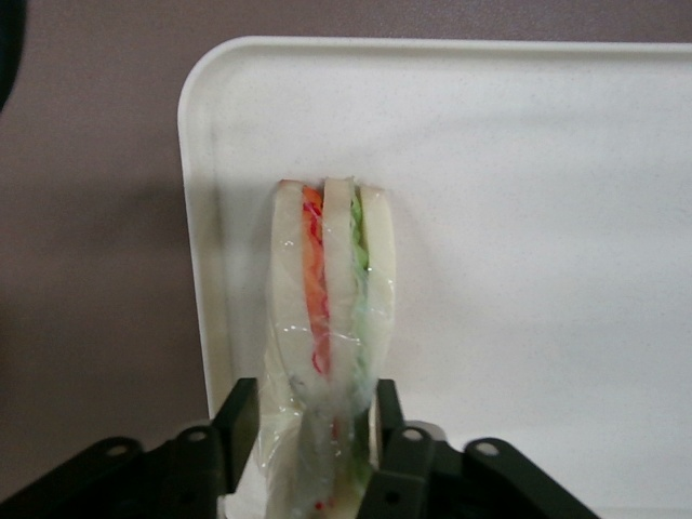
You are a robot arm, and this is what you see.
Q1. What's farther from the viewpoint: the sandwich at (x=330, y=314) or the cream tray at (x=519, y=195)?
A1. The cream tray.

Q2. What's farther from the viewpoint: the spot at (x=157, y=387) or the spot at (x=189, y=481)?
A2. The spot at (x=157, y=387).

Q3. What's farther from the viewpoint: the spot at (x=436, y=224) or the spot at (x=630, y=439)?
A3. The spot at (x=630, y=439).

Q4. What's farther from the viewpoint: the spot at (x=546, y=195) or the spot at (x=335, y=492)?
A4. The spot at (x=546, y=195).

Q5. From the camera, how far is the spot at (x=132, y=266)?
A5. 20.7 cm.

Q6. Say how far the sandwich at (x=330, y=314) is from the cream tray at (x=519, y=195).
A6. 10.8 cm.

